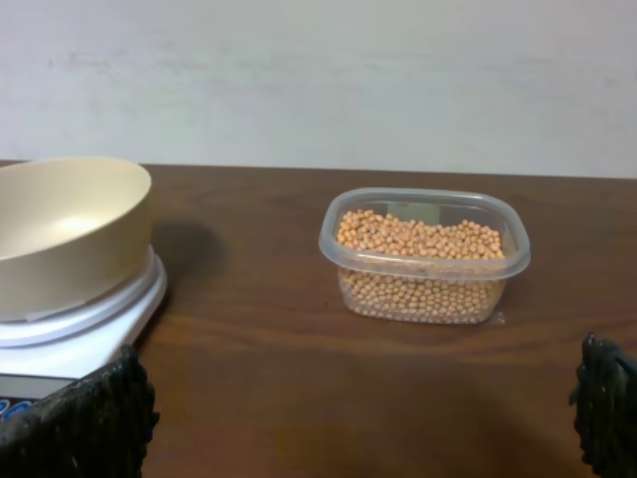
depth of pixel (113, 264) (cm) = 31.4
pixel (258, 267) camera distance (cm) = 42.2
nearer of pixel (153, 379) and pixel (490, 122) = pixel (153, 379)
